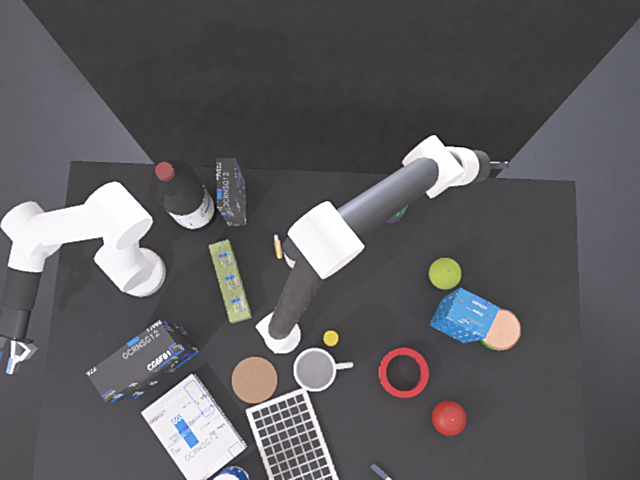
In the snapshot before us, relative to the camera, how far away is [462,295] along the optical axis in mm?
1220

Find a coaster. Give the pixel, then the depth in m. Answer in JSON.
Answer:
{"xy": [254, 380], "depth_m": 1.370}

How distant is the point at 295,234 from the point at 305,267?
0.228 ft

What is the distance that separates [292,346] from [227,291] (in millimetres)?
177

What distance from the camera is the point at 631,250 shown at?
2296mm

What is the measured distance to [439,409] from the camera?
1314mm

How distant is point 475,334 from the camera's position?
121.5cm

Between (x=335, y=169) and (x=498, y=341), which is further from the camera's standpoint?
(x=335, y=169)

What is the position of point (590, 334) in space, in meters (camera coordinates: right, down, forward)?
(0.922, 0.322, 2.240)

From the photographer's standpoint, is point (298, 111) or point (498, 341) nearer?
point (498, 341)

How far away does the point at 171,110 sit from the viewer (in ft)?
5.707

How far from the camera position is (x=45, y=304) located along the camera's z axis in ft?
7.419

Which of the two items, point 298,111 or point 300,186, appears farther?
point 298,111

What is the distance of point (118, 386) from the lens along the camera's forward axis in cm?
117.2

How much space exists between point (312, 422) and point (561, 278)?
613 mm

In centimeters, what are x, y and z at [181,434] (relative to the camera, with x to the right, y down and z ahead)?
(-27.8, 39.0, 131.8)

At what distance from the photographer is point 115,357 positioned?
3.878 ft

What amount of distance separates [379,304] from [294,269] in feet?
2.040
